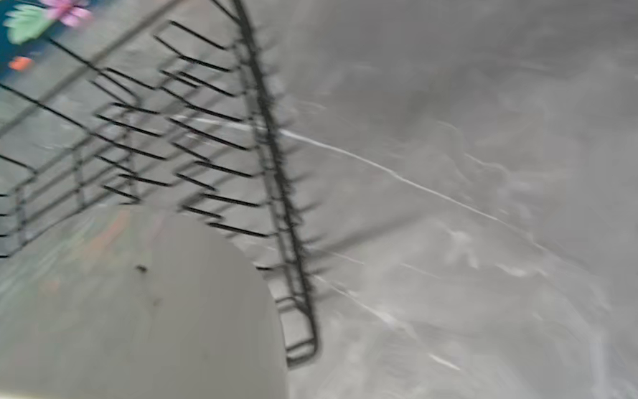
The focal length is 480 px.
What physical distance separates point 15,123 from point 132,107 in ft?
0.812

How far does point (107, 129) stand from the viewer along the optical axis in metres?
0.535

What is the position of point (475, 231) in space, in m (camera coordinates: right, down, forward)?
(0.103, 0.020, 0.340)

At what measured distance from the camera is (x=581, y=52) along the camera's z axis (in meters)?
0.334

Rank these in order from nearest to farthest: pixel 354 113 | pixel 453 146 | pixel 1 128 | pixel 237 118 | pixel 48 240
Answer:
1. pixel 48 240
2. pixel 453 146
3. pixel 354 113
4. pixel 237 118
5. pixel 1 128

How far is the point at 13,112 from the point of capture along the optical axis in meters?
0.642

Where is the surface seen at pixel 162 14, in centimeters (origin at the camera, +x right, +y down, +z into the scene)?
(-17.5, -19.2, 52.5)

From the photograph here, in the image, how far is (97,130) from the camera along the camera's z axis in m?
0.538

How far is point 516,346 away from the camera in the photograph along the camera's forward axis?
12.50 inches

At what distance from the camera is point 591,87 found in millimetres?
327

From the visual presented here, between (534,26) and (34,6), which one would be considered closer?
(534,26)

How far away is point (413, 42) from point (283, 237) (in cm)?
17.5

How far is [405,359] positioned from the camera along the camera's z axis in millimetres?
343

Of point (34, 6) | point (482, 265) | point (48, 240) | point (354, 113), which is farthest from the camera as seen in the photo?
point (34, 6)

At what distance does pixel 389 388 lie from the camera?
0.344 metres

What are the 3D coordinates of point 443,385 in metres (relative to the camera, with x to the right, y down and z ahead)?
(0.081, 0.116, 0.331)

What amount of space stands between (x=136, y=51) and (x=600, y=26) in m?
0.440

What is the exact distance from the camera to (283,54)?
44.1 centimetres

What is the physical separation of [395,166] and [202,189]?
184 millimetres

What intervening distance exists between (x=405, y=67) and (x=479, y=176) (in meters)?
0.100

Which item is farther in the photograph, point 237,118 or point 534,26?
point 237,118

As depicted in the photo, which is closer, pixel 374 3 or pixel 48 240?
pixel 48 240

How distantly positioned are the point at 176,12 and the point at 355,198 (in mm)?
298
